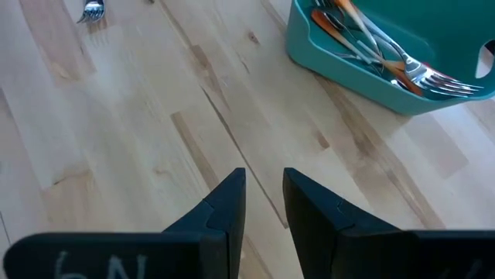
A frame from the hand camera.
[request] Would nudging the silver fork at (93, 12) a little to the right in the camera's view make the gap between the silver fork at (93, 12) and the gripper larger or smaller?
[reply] smaller
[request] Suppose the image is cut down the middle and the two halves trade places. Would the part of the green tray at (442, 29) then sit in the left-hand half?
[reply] yes
